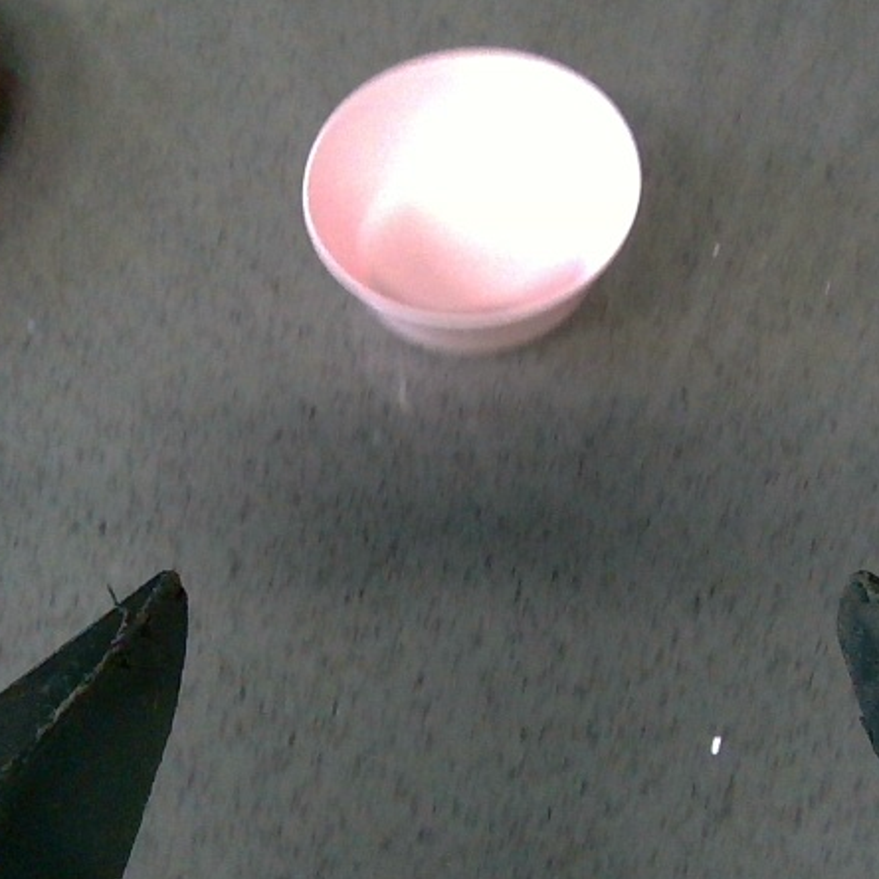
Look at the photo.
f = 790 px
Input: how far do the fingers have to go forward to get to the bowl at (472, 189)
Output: 257 mm
